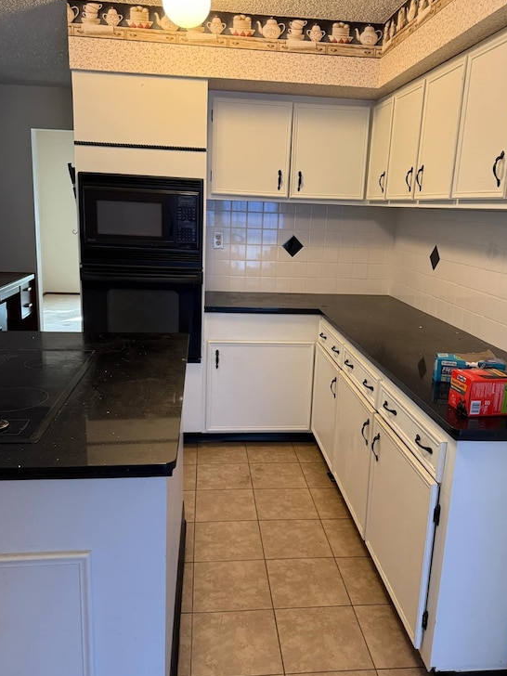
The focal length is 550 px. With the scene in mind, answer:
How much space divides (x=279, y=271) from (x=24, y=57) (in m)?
2.11

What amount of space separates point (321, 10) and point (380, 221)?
138cm

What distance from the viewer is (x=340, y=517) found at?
262 centimetres

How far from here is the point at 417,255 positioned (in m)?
3.26

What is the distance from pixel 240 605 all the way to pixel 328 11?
2688mm

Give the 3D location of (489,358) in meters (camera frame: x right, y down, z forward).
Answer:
(0.80, 0.07, 1.83)

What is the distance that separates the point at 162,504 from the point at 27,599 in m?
0.36

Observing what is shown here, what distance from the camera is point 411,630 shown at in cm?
171

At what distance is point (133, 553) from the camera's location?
4.06 feet

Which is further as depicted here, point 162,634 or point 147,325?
point 147,325

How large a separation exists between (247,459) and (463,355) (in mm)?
1618

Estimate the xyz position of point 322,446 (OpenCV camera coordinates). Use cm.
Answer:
(39, 60, 306)

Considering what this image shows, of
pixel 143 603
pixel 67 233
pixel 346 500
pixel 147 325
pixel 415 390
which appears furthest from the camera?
pixel 67 233

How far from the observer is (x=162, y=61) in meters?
2.75

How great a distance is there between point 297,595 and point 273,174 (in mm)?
2220

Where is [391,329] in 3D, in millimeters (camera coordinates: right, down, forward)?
(672, -43, 2659)

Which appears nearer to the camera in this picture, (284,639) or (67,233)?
(284,639)

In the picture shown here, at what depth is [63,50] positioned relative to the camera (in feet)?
11.0

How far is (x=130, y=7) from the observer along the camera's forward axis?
267 centimetres

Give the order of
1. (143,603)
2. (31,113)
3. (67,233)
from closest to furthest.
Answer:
(143,603), (31,113), (67,233)

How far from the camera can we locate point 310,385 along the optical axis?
3.28m

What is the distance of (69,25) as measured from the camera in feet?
8.72

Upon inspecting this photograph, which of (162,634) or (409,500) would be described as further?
(409,500)
